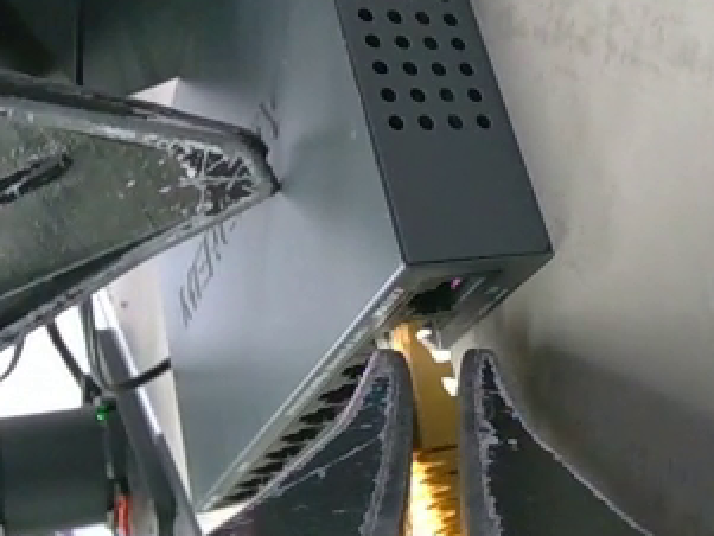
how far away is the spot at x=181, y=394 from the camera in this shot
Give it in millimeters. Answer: 257
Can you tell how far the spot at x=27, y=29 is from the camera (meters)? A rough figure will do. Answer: 0.24
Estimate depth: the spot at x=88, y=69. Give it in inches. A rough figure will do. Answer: 10
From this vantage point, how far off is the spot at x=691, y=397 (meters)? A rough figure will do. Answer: 0.11
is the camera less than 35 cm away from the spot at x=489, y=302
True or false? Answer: true
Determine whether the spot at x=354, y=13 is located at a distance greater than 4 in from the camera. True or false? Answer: true
